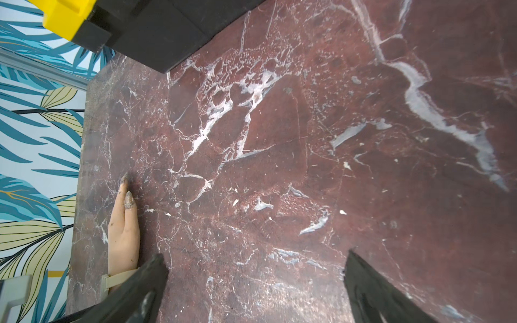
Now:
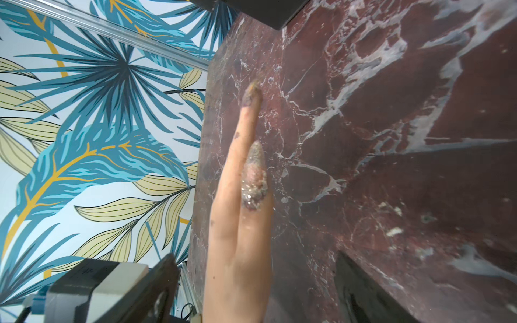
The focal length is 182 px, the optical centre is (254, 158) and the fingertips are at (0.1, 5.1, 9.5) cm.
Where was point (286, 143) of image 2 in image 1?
[175, 161]
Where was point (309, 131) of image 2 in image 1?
[190, 151]
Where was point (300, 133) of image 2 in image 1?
[185, 152]
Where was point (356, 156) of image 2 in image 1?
[216, 164]
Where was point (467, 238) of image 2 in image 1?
[257, 194]
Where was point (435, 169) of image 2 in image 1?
[246, 165]
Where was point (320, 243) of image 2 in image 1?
[202, 226]
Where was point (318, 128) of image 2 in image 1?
[196, 148]
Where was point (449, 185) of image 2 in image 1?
[251, 172]
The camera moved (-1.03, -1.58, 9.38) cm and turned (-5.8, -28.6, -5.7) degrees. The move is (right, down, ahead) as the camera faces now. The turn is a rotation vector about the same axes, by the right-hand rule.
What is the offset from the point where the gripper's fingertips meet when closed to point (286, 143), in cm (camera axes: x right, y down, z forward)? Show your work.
In image 1: (175, 161)
Lens distortion: small
With the camera's turn undone = (175, 161) rotated by (5.8, 28.6, 5.7) degrees = (271, 140)
Disparity in x = 271 − 286 = -15 px
Pixels from centre = 271 − 254 = 17 px
Depth = (focal length × move right − pixels from centre × move ahead) ÷ disparity = (182 × (-1.03) − 17 × 9.38) ÷ (-15) = (-187.46 − 159.46) ÷ (-15) = -346.92 ÷ (-15) = 23.1 cm
Right of the camera = (x − centre x) × depth ÷ focal length = (286 − 254) × 23.1 ÷ 182 = 4.1 cm
Down from the camera = (y − centre y) × depth ÷ focal length = (143 − 158) × 23.1 ÷ 182 = -1.9 cm
Offset = (right, down, depth) − fingertips = (4.1, -1.9, 23.1) − (0.1, 5.1, 9.5) = (4.0, -7.0, 13.6) cm
Between the fingers? no
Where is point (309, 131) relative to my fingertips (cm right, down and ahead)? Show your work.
In image 1: (190, 151)
Lens distortion: small
With the camera's turn undone = (190, 151) rotated by (5.8, 28.6, 5.7) degrees = (285, 131)
Disparity in x = 285 − 309 = -24 px
Pixels from centre = 285 − 254 = 31 px
Depth = (focal length × move right − pixels from centre × move ahead) ÷ disparity = (182 × (-1.03) − 31 × 9.38) ÷ (-24) = (-187.46 − 290.78) ÷ (-24) = -478.24 ÷ (-24) = 19.9 cm
Right of the camera ≈ 6.1 cm
Down from the camera ≈ -2.8 cm
Offset = (right, down, depth) − fingertips = (6.1, -2.8, 19.9) − (0.1, 5.1, 9.5) = (6.0, -7.9, 10.4) cm
Between the fingers? no
